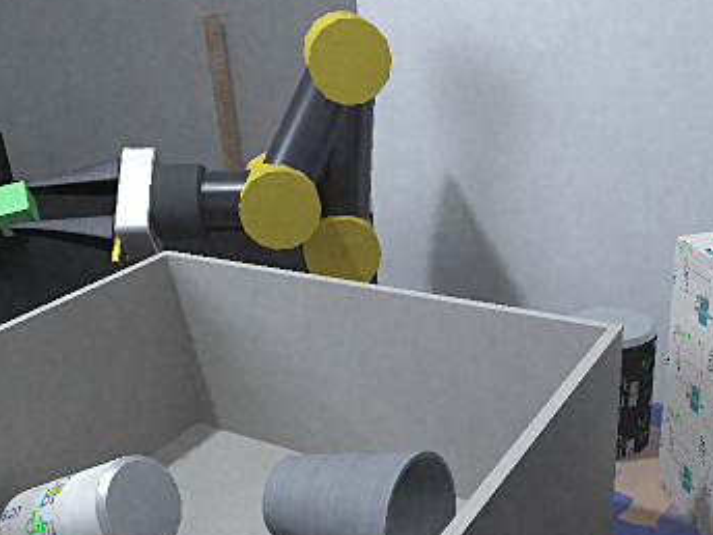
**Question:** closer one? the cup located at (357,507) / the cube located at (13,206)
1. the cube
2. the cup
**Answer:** 2

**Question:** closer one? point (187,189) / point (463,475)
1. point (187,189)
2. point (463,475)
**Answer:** 2

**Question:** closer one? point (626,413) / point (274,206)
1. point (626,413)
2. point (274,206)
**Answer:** 1

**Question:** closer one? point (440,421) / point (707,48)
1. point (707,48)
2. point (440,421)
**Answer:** 2

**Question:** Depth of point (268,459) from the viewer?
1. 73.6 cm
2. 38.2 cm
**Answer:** 1

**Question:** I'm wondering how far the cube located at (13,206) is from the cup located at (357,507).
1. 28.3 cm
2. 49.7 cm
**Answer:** 2

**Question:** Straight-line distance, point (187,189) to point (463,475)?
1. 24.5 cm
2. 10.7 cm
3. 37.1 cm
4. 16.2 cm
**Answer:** 3

